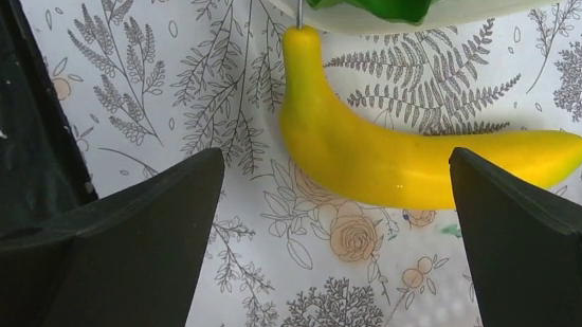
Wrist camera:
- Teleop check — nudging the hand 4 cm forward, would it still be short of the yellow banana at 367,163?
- no
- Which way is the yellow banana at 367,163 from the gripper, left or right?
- Relative to my fingers, the yellow banana at 367,163 is on my right.
